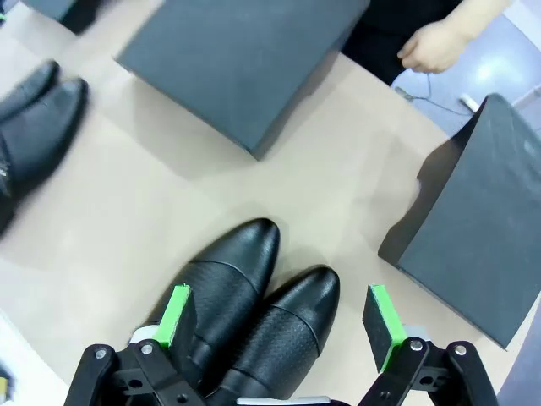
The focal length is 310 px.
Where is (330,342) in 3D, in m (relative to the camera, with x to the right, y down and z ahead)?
(0.067, 0.150, 0.319)

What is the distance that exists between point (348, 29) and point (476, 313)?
349mm

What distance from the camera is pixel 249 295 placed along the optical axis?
28.2 centimetres

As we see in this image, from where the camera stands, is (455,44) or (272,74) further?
(455,44)

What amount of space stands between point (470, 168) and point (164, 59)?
0.354m

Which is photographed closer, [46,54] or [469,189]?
[469,189]

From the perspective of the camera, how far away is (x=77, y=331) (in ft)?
0.973

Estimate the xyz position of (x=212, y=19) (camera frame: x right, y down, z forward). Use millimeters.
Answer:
(-66, -214, 297)

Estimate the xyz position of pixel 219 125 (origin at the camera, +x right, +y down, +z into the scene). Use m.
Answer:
(-0.052, -0.083, 0.295)

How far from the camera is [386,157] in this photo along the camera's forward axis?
0.372m

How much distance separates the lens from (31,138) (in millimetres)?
289

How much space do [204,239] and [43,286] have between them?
0.739 feet

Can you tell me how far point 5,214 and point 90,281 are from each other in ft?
0.484

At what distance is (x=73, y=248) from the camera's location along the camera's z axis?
1.039ft

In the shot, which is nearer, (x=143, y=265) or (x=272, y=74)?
(x=272, y=74)

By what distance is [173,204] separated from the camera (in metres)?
0.338

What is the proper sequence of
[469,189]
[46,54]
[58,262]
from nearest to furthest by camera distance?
1. [469,189]
2. [58,262]
3. [46,54]

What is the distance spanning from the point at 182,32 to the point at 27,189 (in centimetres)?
27.6

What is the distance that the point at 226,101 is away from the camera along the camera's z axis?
0.969 ft

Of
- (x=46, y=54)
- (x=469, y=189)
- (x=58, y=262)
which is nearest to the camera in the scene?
(x=469, y=189)

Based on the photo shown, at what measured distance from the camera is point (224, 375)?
0.232m

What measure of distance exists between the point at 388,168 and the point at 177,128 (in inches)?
10.54

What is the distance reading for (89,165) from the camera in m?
0.339
